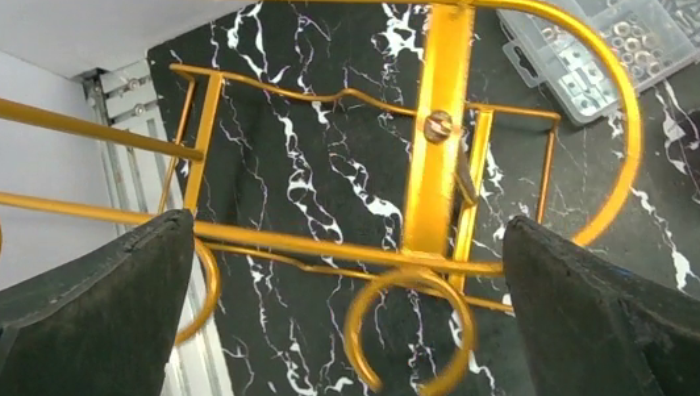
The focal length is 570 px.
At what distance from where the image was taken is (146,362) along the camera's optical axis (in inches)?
4.76

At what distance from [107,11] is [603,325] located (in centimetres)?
52.0

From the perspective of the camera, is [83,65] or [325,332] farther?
[83,65]

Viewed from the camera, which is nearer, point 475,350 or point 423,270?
point 423,270

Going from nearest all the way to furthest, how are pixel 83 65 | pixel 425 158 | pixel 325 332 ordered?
pixel 425 158 < pixel 325 332 < pixel 83 65

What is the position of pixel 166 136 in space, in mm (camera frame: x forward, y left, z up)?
(553, 179, 61)

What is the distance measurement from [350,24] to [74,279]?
46.3 cm

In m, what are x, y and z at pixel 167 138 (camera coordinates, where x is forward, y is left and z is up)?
(0.553, 0.177, 0.058)

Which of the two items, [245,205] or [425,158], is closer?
[425,158]

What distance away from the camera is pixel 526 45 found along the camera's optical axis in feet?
1.47

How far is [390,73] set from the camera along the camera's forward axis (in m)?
0.51

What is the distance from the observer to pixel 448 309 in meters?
0.48

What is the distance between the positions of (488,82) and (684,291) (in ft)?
0.74

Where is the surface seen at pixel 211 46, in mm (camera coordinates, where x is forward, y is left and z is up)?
(553, 137, 150)

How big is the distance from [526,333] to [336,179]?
1.262 feet

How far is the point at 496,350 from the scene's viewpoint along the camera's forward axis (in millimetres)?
466

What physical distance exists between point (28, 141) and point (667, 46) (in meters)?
0.55

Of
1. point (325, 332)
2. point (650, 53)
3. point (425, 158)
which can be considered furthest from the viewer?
point (325, 332)

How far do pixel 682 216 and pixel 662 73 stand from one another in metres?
0.11

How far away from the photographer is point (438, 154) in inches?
6.28

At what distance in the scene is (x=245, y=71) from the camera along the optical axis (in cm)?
54.2

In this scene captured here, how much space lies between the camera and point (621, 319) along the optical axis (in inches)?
3.38

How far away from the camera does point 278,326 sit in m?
0.51
